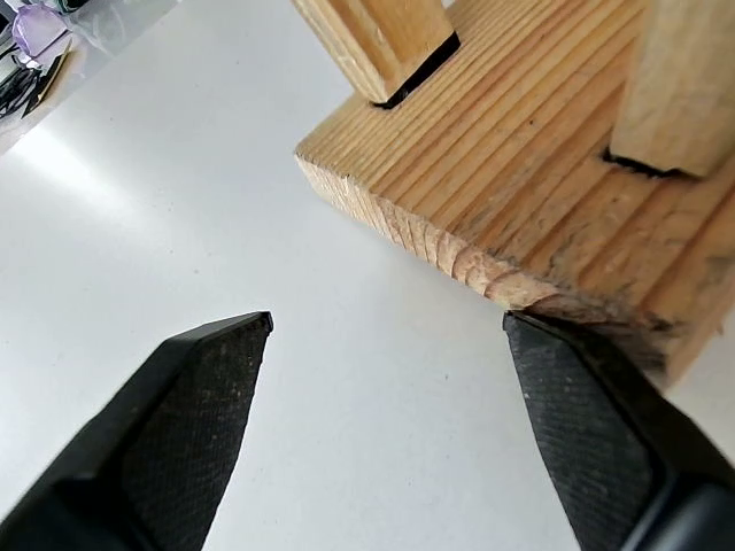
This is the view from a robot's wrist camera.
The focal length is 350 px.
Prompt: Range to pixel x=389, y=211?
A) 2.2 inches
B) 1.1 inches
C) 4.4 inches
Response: C

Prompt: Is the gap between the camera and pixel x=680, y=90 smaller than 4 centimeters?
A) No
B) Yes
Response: A

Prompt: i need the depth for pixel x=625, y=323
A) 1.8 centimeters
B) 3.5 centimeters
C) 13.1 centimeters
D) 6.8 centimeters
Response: D

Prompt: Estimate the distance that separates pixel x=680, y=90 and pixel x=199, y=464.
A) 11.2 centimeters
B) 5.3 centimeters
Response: A

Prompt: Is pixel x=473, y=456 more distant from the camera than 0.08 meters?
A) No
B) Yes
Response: B

